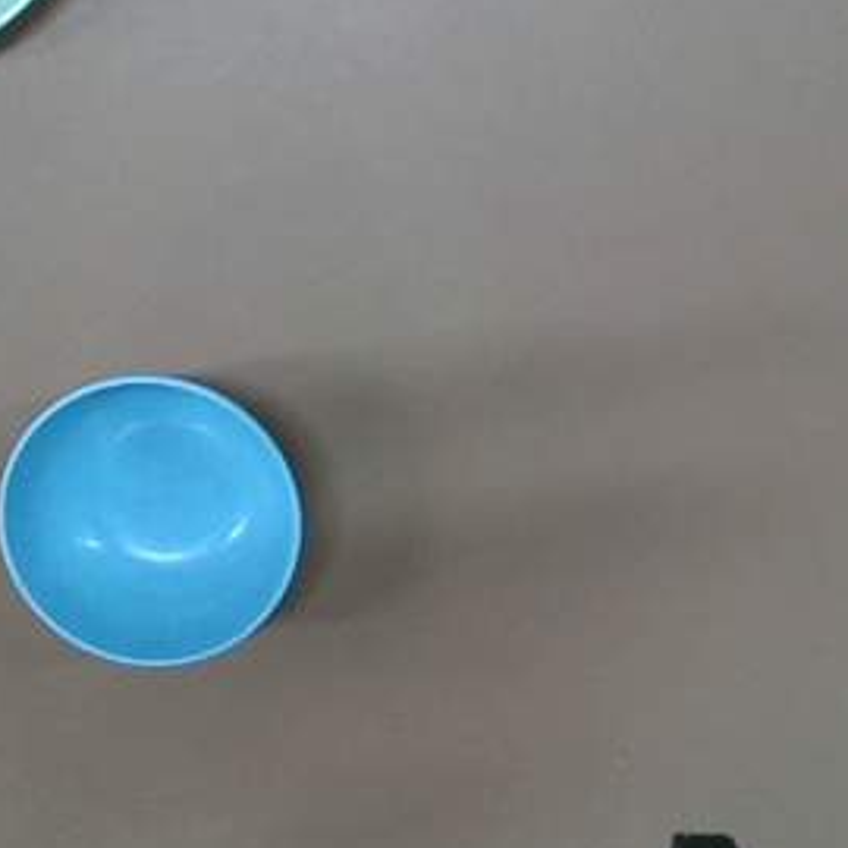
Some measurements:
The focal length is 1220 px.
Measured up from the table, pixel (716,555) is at 0.0 cm.
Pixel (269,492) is 2.4 cm above the table.
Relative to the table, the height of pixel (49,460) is 3.4 cm.
